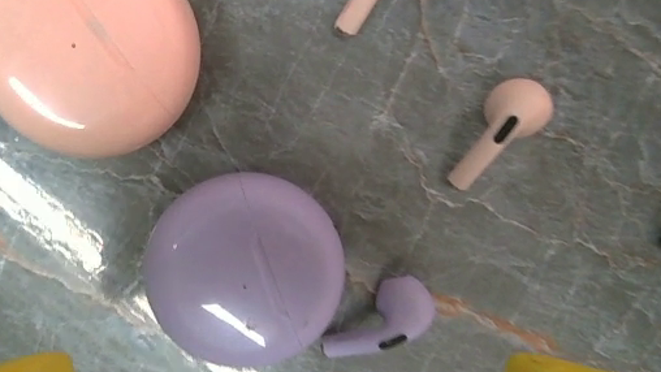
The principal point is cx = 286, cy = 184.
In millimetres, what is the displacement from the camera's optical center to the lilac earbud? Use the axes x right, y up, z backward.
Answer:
(32, -33, -134)
